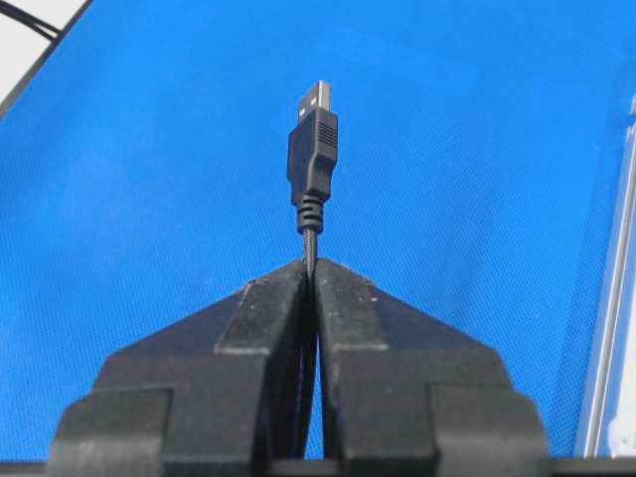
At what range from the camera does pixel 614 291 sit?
0.775ft

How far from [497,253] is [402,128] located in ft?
0.226

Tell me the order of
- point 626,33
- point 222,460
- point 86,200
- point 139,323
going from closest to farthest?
point 222,460
point 139,323
point 86,200
point 626,33

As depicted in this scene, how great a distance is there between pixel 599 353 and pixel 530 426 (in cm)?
16.7

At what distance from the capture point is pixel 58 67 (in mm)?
287

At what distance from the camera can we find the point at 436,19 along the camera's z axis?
12.31 inches

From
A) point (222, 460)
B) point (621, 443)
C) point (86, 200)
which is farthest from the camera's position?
point (86, 200)

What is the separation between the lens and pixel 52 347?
0.748ft

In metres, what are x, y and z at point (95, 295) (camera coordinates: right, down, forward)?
(-0.080, 0.018, 0.238)

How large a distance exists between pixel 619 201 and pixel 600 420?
0.311 ft

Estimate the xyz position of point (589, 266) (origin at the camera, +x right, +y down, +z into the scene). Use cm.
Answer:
(10.9, 0.8, 25.4)

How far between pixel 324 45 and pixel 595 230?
0.145 m

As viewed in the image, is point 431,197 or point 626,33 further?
point 626,33

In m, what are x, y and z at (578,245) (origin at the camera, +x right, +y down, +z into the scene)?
(0.106, -0.001, 0.258)

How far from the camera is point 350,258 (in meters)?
0.250

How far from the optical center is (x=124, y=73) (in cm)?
28.7

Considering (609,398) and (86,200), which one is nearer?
(609,398)

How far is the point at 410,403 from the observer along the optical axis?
8.1cm

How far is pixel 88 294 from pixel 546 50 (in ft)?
0.766

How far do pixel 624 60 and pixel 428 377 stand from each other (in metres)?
0.278

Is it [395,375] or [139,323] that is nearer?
[395,375]

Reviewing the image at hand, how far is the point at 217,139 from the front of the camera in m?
0.273

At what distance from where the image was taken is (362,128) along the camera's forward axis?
280 millimetres
